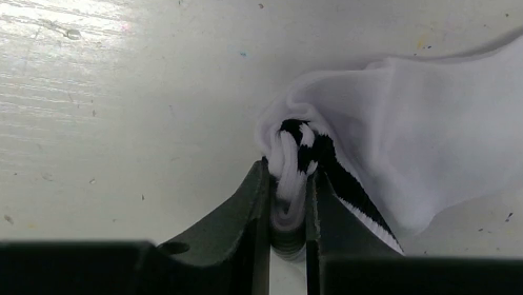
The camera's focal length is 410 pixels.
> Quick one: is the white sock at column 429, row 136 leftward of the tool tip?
no
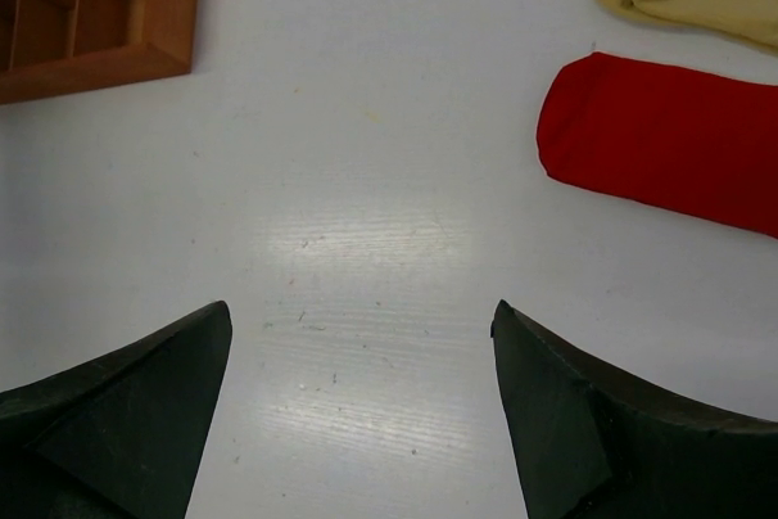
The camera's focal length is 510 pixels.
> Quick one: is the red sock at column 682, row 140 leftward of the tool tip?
no
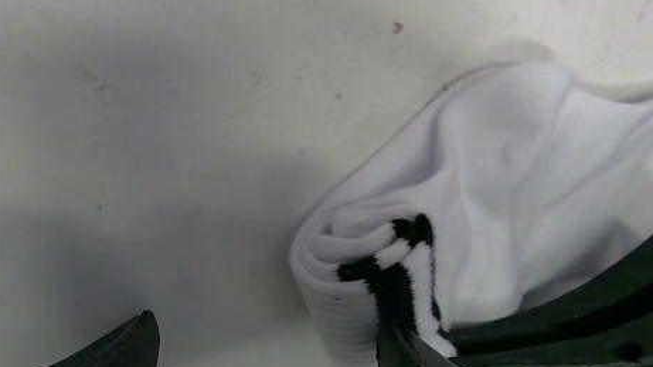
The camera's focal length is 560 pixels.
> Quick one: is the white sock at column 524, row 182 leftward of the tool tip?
no
